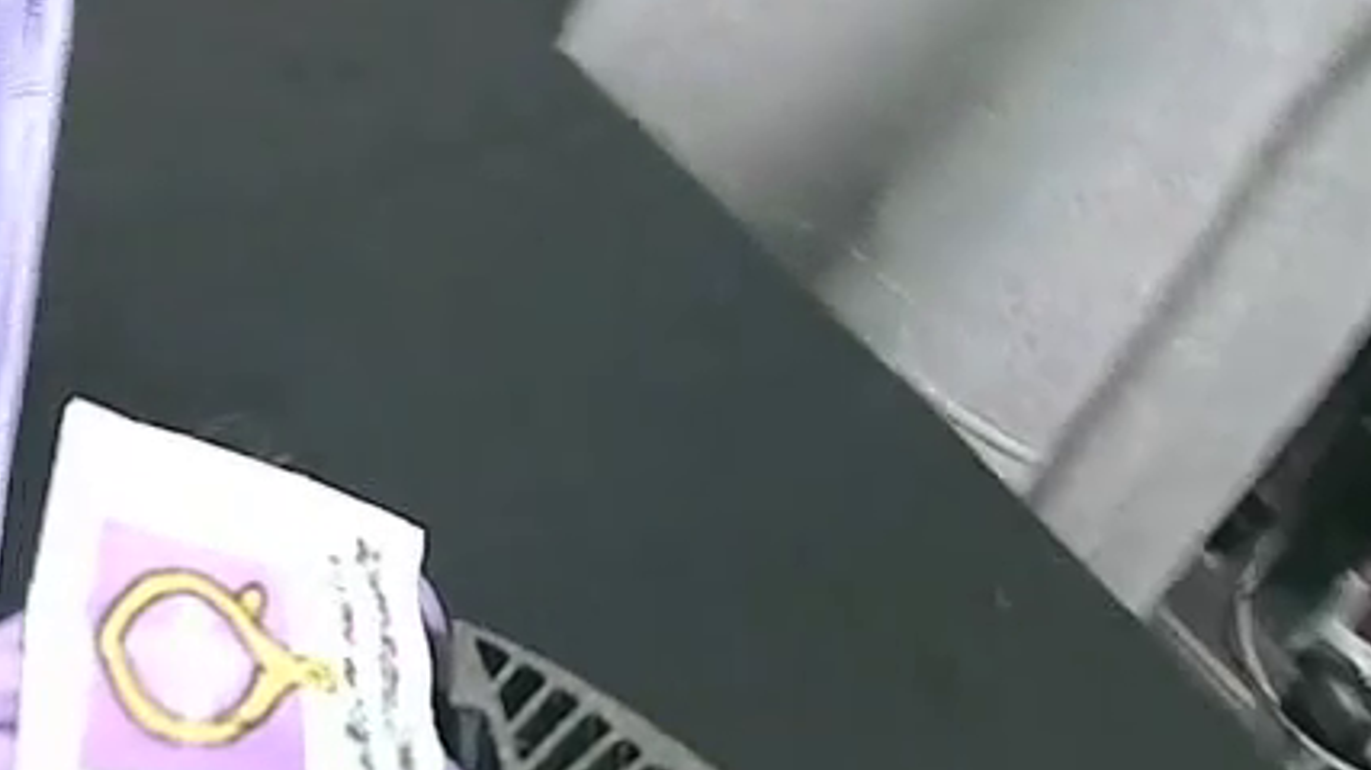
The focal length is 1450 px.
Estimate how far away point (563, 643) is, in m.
0.360
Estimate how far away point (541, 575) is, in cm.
37.0
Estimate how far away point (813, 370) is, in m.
0.455
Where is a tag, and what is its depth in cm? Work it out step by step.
Position in the image: (226, 643)
Endpoints: (27, 620), (432, 691)
Size in pixels = √((432 - 27)² + (691 - 620)²) = 411 px
Physical size ≈ 2.9 cm
Distance from the camera = focal length × physical size / size in pixels = 1450 × 2.9 / 411 = 10.2 cm
